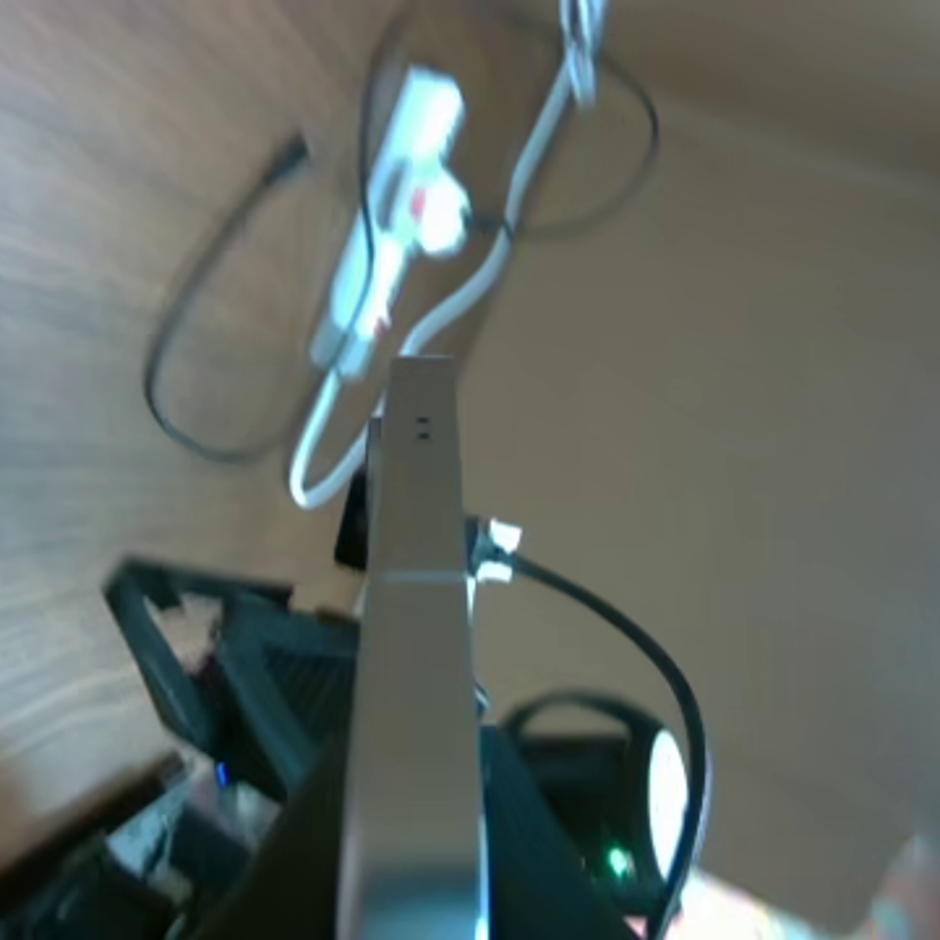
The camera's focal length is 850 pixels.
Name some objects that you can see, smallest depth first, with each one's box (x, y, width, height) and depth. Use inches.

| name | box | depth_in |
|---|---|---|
| black cable | [144, 133, 167, 332] | 17.9 |
| white power strip | [311, 68, 154, 313] | 21.1 |
| white cable | [287, 68, 285, 441] | 34.7 |
| black cable | [467, 3, 194, 240] | 36.5 |

